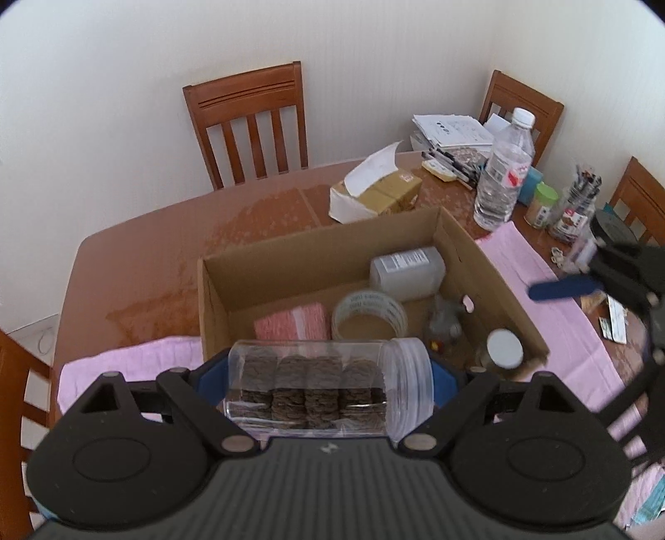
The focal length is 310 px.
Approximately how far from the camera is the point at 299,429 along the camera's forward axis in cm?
11.2

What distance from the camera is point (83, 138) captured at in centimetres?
71.9

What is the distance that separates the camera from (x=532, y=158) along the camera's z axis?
0.369 meters

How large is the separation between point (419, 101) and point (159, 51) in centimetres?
101.3

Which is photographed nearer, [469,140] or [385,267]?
[385,267]

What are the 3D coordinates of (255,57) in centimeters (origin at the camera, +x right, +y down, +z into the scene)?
(-23.9, -71.5, 79.2)

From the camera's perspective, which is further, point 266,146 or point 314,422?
point 266,146

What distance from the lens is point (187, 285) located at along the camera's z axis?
1.387 feet

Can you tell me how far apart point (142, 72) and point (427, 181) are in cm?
90.5

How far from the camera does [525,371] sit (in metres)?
0.225

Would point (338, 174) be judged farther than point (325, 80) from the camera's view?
No

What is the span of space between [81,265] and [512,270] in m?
0.766

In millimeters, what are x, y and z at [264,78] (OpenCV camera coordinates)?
(-209, -644, 828)

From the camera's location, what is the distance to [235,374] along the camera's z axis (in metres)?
0.123

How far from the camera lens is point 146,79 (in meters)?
0.695

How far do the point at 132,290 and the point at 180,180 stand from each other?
0.752 m

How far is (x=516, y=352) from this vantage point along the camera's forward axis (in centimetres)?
24.6

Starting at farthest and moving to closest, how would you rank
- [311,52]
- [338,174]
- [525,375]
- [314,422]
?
[311,52], [338,174], [525,375], [314,422]

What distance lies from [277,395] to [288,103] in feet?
3.346

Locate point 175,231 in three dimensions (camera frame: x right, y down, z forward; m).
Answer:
(-0.277, -0.086, 0.501)

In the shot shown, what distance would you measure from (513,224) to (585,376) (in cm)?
28.8

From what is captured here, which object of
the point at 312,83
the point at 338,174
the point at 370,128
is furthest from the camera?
the point at 370,128

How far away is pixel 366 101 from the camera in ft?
3.450
